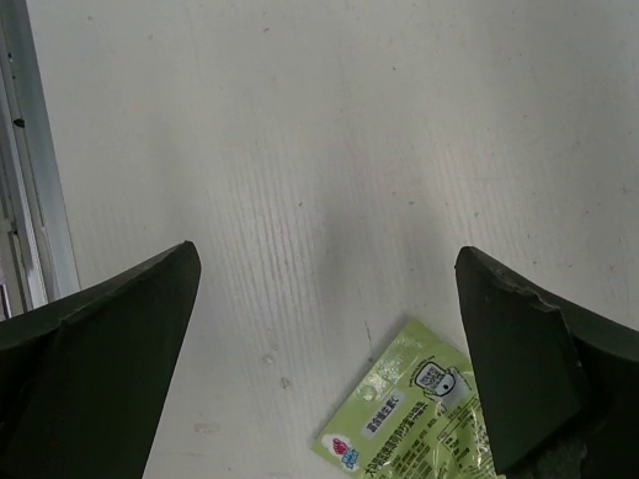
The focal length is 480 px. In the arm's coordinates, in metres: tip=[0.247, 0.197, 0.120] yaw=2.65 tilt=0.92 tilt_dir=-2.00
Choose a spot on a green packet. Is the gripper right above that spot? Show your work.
Green packet: pixel (408, 434)
Going straight down, the gripper lands at: (349, 242)
Offset right in the image ≈ 0.031 m
Offset up in the image ≈ -0.098 m
Image right, in the arm's axes = (cos(yaw), sin(yaw)) = (cos(2.65), sin(2.65)) = (-0.882, 0.472)
Image up, in the arm's axes = (-sin(yaw), cos(yaw)) = (-0.472, -0.882)
Move = offset right × image right + offset up × image up = 0.031 × (-0.882, 0.472) + (-0.098) × (-0.472, -0.882) = (0.019, 0.101) m
New position = tip + move = (0.247, 0.197) + (0.019, 0.101) = (0.266, 0.298) m
Length of the move = √(0.019² + 0.101²) = 0.103 m
Lined up (within 0.02 m)? 0.103 ≥ 0.02, so no
